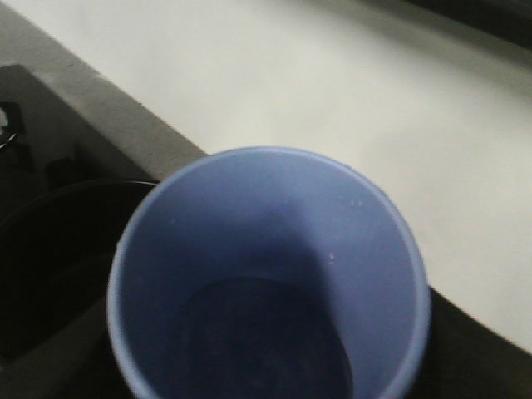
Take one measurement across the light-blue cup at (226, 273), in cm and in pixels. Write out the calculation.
Actual size ≈ 7.4 cm
Edges: (110, 273), (424, 273)
Apparent size = 424 - 110 = 314 px
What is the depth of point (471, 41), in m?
0.310
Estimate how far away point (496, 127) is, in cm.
32.1
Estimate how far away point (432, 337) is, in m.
0.084
